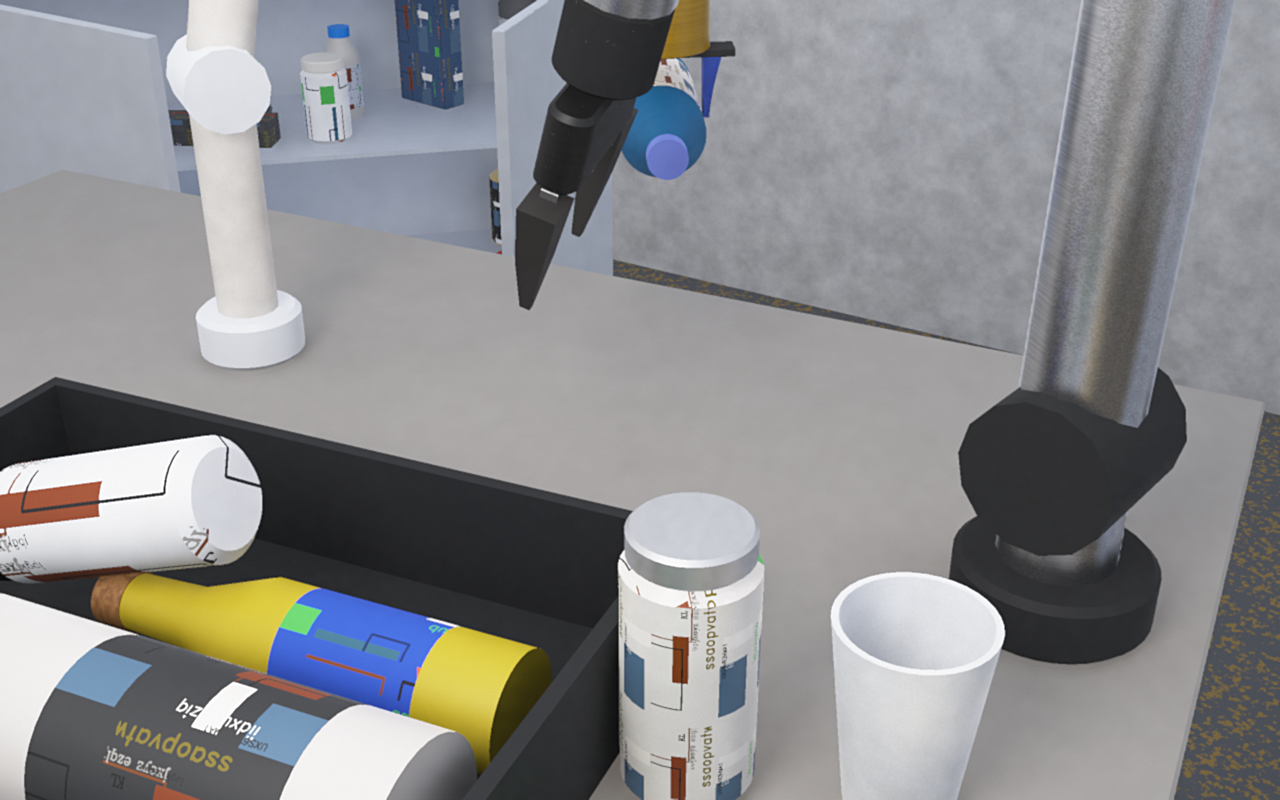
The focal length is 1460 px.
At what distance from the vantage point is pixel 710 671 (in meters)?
0.599

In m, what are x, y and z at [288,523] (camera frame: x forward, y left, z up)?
(0.814, 0.196, -0.069)

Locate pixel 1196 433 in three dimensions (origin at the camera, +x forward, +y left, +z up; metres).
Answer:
(0.948, -0.362, -0.022)

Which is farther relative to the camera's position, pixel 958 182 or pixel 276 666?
pixel 958 182

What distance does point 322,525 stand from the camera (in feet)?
2.636

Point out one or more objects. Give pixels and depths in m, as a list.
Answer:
- cup [905, 708]: 0.587 m
- jar [128, 511]: 0.661 m

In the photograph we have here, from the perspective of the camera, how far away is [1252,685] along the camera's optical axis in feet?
6.812

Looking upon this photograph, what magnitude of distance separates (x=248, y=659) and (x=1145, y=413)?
0.440 metres

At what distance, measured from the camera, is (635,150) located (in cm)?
107.5

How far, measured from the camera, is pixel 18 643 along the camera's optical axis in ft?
1.971

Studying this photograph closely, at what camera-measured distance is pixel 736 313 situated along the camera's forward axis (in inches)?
43.89

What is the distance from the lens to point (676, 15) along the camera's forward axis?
3.452 feet

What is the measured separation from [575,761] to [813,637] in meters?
0.178

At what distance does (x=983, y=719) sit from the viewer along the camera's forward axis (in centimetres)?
69.7

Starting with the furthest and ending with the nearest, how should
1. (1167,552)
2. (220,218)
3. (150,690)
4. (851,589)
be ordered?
(220,218)
(1167,552)
(851,589)
(150,690)

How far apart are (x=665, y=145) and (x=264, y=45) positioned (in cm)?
127.3

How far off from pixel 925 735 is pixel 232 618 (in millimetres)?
317

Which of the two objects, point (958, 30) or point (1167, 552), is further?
point (958, 30)
